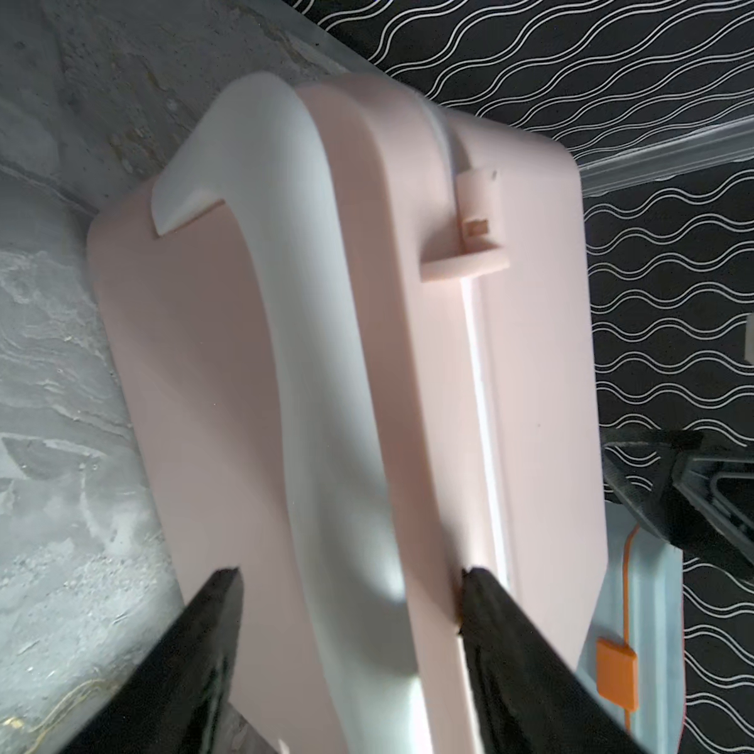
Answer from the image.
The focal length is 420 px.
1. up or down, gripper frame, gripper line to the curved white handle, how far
8.2 cm up in the wrist view.
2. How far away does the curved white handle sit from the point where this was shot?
It's roughly 9.3 cm from the lens.
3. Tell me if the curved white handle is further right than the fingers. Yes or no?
no
